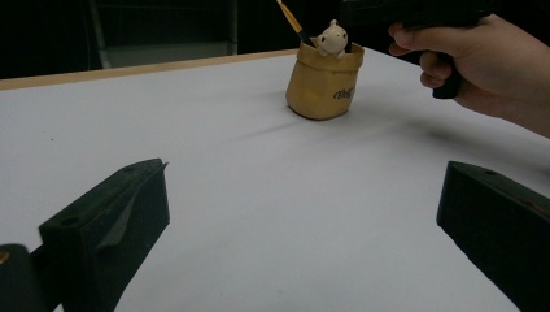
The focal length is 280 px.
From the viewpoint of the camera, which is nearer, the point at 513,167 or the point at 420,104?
the point at 513,167

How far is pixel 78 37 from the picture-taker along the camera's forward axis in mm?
1391

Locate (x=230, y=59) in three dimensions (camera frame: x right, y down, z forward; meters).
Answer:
(-0.087, -0.188, 0.543)

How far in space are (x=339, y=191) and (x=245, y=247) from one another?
94 mm

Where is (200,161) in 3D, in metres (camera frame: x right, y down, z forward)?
(-0.065, 0.005, 0.246)

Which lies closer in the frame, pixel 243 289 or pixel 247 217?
pixel 243 289

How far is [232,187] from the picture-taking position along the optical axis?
22.3 cm

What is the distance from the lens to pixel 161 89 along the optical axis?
364 mm

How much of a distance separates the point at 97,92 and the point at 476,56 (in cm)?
40.4

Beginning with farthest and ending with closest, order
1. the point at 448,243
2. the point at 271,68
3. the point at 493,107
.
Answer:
the point at 271,68, the point at 493,107, the point at 448,243

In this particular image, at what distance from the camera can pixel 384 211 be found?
220mm

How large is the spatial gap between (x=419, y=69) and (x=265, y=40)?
151.8 centimetres

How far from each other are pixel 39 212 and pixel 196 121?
158 mm

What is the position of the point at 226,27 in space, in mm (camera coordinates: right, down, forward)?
(-301, -789, 1725)

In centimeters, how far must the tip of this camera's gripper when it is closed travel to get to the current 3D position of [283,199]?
10.8

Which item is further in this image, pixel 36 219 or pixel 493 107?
pixel 493 107

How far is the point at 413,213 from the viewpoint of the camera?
22.1 cm

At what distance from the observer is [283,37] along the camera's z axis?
1.924 meters

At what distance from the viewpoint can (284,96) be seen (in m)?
0.385

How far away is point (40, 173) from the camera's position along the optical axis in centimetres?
21.2

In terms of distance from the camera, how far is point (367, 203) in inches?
8.86

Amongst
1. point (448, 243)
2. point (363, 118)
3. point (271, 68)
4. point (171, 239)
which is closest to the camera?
point (171, 239)

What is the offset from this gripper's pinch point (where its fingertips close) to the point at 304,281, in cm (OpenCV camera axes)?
(0.7, 6.5, 5.1)

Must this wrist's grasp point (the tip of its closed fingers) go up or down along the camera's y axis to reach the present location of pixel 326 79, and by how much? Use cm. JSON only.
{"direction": "up", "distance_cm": 9.0}

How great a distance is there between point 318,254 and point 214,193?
0.293ft

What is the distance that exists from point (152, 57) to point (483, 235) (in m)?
1.788

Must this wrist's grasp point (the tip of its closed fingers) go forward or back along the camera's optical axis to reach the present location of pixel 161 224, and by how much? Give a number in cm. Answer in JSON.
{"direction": "back", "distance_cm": 3.1}
